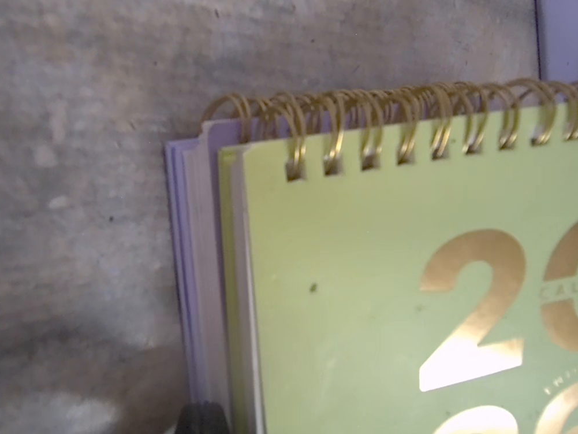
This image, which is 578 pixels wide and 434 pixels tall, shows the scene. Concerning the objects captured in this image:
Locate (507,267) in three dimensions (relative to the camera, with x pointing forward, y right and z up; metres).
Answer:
(0.112, 0.053, -0.012)

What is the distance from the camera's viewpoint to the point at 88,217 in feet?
0.247

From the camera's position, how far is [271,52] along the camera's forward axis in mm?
109

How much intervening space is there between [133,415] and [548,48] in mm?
304

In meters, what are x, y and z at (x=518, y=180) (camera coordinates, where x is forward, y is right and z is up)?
(0.105, 0.052, 0.008)

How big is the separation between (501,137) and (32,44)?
10.2 cm

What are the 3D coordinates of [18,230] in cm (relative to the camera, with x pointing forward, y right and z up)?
(6.5, -5.1, -0.2)

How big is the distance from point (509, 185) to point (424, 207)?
2.3 centimetres

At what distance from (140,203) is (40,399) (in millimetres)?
43

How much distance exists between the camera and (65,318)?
7.4 centimetres

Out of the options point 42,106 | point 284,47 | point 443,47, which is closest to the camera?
point 42,106

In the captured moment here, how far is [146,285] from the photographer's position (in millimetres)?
87

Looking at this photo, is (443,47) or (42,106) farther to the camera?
(443,47)

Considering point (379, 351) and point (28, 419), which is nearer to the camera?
point (28, 419)

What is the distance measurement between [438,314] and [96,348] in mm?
83

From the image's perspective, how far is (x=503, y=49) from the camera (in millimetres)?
236

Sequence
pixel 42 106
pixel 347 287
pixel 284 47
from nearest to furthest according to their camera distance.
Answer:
pixel 42 106 → pixel 347 287 → pixel 284 47

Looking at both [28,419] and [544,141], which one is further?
[544,141]

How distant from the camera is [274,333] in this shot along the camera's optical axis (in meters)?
0.084

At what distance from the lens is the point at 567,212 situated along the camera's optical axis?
4.48 inches

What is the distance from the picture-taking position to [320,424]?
9.4cm

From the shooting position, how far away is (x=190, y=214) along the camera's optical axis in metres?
0.087

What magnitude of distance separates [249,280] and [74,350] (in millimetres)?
40
